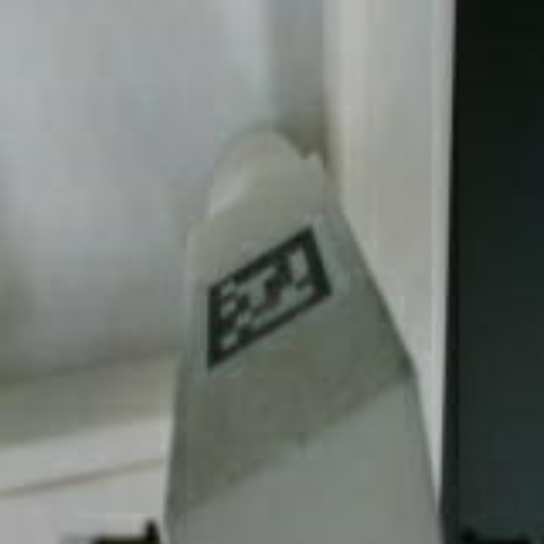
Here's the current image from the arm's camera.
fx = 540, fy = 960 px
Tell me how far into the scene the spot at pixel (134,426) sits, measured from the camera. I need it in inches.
5.5 inches

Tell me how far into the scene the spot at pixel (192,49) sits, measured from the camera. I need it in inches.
5.9 inches

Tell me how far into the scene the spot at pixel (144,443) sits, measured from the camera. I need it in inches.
5.6 inches

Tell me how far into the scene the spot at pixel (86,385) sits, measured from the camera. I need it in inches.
6.2 inches

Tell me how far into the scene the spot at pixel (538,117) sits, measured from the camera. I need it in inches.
6.5 inches

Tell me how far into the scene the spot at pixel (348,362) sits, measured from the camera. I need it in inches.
2.8 inches

